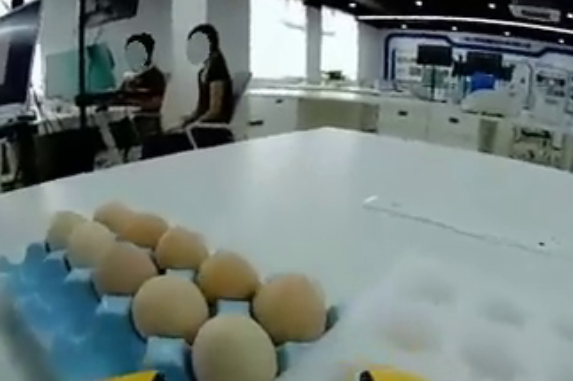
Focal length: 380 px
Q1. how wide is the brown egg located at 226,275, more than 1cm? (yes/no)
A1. Yes

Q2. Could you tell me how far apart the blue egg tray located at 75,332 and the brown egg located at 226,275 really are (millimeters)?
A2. 95mm

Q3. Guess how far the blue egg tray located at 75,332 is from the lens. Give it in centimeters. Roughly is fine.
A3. 18cm

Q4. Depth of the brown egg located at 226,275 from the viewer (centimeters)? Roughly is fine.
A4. 21cm

